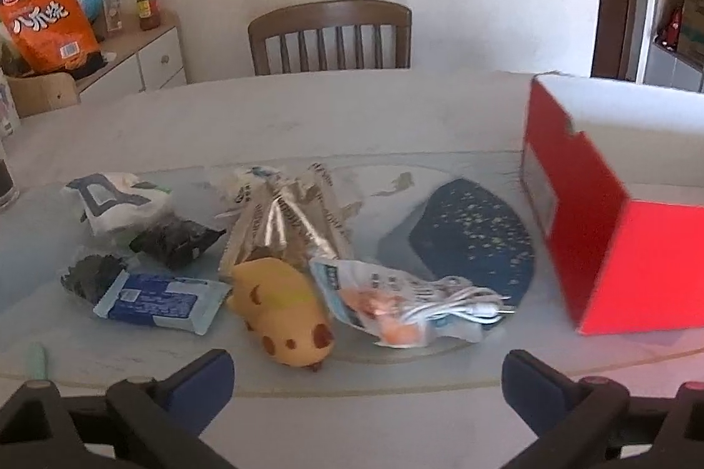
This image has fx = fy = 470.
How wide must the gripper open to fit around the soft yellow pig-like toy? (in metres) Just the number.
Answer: 0.044
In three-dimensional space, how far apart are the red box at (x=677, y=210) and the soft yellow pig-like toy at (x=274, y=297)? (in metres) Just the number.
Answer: 0.237
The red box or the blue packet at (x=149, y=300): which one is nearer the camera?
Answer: red box
